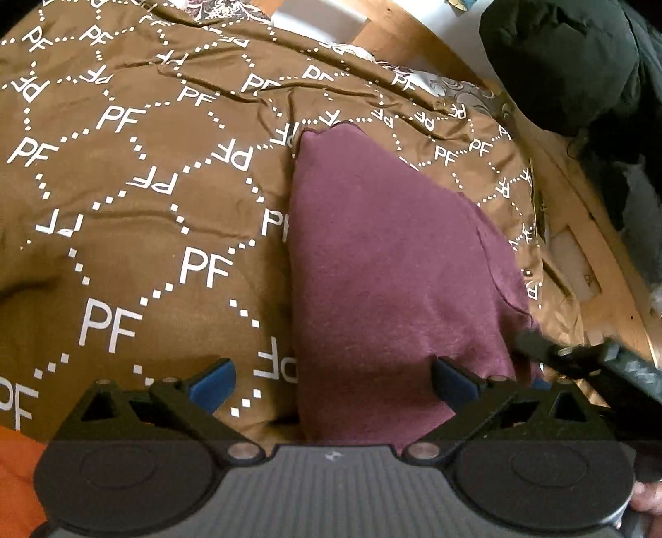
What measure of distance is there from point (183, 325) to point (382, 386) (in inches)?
4.27

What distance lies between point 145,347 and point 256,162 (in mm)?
164

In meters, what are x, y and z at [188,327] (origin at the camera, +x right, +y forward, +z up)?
(-0.079, 0.152, -0.022)

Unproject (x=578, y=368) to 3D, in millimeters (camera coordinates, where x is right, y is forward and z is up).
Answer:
(147, 137, -48)

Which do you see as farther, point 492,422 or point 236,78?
point 236,78

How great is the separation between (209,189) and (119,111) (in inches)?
4.15

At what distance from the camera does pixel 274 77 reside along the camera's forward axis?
245mm

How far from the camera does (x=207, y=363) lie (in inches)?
5.88

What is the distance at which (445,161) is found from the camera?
0.361 meters

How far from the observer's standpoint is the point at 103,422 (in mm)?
58

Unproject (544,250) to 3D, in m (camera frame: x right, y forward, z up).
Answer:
(0.318, 0.383, 0.057)

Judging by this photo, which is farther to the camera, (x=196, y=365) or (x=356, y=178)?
(x=356, y=178)

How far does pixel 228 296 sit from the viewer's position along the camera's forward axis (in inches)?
6.90

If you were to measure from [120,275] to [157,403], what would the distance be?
0.096 m

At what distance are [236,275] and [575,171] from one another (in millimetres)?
632

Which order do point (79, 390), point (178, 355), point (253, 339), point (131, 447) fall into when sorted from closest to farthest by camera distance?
point (131, 447)
point (79, 390)
point (178, 355)
point (253, 339)

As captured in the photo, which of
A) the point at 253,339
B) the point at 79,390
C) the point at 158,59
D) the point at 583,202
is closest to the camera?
the point at 79,390

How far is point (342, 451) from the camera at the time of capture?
6.1 centimetres

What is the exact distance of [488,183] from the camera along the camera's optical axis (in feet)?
1.197

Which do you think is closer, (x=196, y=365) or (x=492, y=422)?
(x=492, y=422)

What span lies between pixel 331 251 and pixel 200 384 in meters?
0.102

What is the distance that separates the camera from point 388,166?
21.1 cm

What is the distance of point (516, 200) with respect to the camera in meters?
0.373
